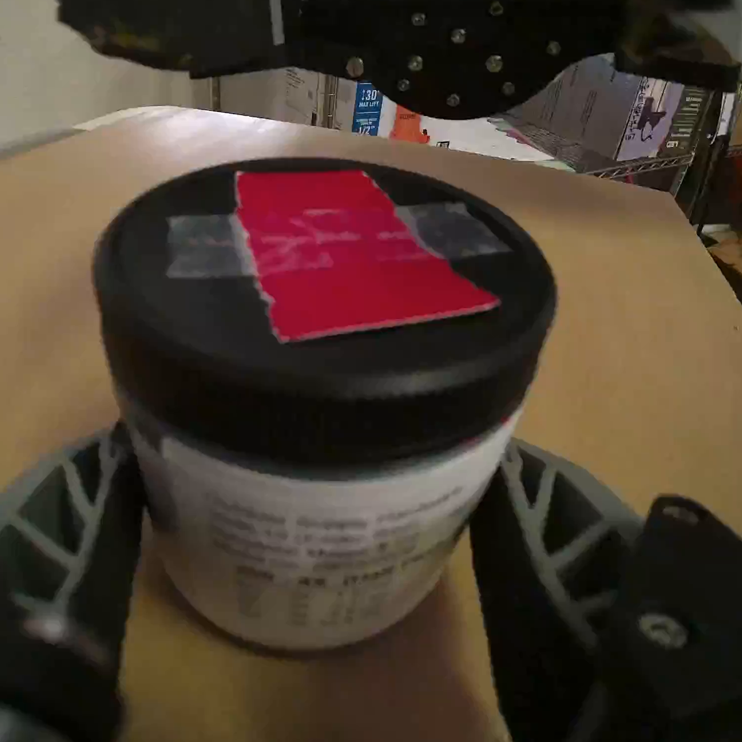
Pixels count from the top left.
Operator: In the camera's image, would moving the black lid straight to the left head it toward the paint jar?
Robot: no
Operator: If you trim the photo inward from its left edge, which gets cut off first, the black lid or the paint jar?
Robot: the black lid
